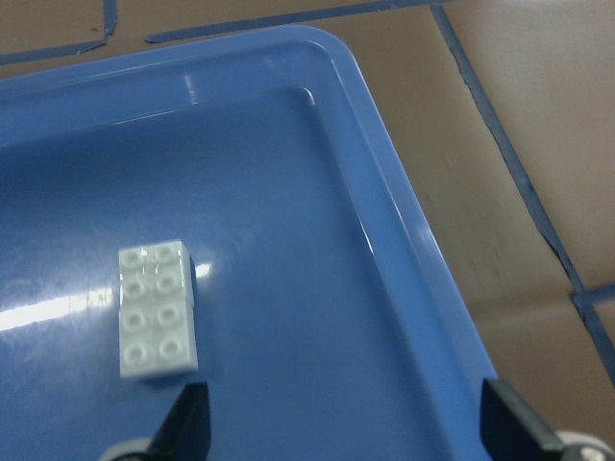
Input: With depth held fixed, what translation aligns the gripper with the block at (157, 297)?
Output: 3.4 in to the left; 0.8 in up
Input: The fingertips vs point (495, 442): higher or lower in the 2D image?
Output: higher
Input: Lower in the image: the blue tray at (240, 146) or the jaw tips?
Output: the jaw tips
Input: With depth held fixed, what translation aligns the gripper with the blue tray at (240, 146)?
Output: 2.2 in to the left; 3.9 in up
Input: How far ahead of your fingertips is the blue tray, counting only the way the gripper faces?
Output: 5.1 in
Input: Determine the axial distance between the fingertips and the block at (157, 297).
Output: 2.3 in
